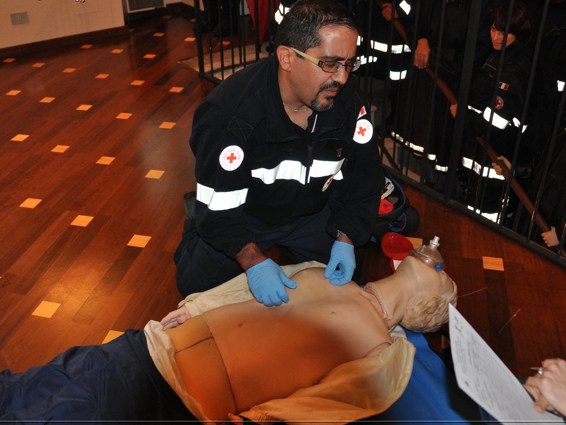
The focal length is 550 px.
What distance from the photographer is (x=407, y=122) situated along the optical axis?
3.58m

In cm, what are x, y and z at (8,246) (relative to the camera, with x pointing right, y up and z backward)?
(-139, -17, -277)

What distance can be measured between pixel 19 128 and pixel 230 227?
8.23 ft

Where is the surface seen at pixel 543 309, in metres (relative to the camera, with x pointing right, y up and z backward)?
(1.12, -0.42, -2.43)

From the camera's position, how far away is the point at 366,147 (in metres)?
2.21

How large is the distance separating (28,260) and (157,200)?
0.77 metres

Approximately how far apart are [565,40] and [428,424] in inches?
97.3

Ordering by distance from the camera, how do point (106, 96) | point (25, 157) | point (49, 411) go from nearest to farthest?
point (49, 411) < point (25, 157) < point (106, 96)

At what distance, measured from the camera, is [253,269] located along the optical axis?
2027 millimetres

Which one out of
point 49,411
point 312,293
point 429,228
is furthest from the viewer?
point 429,228

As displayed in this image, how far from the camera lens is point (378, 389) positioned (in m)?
1.68

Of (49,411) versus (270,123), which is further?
(270,123)

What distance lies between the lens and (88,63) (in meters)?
5.00

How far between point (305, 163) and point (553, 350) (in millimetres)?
1236

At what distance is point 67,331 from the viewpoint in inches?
91.1

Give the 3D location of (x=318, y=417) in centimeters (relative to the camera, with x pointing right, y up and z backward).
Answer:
(10, -56, -154)

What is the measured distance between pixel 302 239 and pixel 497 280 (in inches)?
37.0

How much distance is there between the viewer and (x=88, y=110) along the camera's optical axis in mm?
4133

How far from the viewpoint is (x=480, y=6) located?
101 inches

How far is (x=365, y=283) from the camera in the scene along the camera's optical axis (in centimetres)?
255

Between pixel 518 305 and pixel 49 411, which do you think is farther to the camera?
pixel 518 305

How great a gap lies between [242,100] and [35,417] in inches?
48.0
